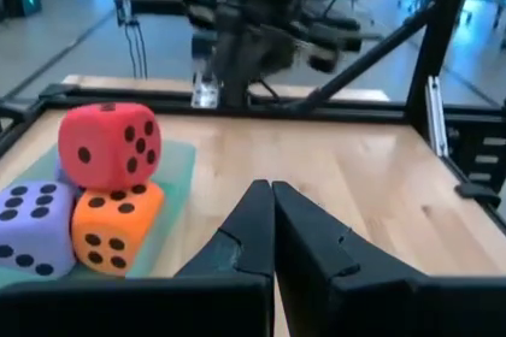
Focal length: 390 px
Can I get the width of the dice seen at (115, 214)?
=> 0.076 meters
Estimate depth: the red die seen at (109, 136).
=> 0.372 meters
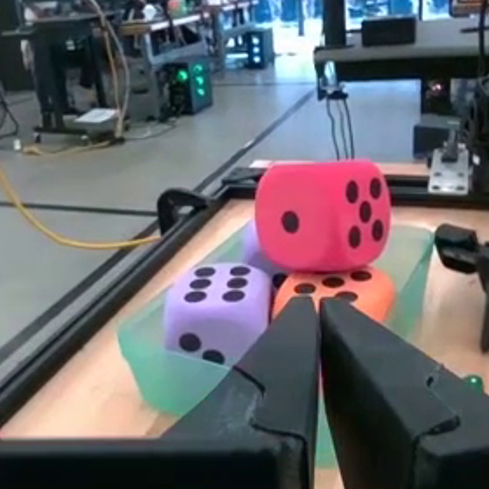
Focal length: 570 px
Can I get the width of the red die seen at (322, 201)?
=> 0.103 meters
Estimate depth: the dice seen at (360, 287).
=> 0.407 meters
